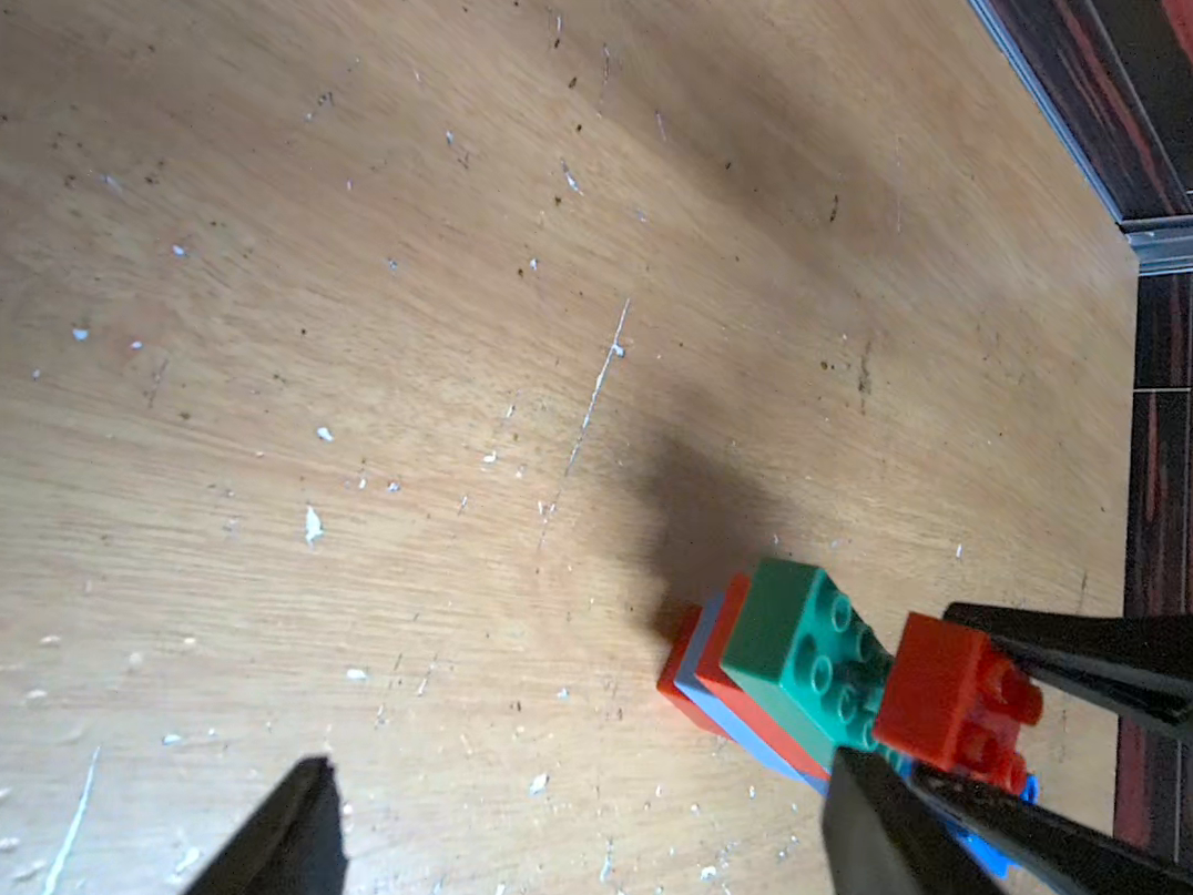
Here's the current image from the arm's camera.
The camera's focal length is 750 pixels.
Depth reading at the red block seen at (958, 703)? Round it. Tell me briefly.
=> The red block seen at (958, 703) sits about 18cm away.
How wide is the red block seen at (958, 703), so I know how far to open the claw? Round it. Tell me briefly.
=> 4cm wide.
Estimate, in the real 3D scene, the distance from the green brick seen at (809, 661) to the red block seen at (958, 703). Round it. Tell me briefly.
=> approx 3cm
How far from the camera would you say the green brick is? Round it. Tell me briefly.
=> Close to 19cm.
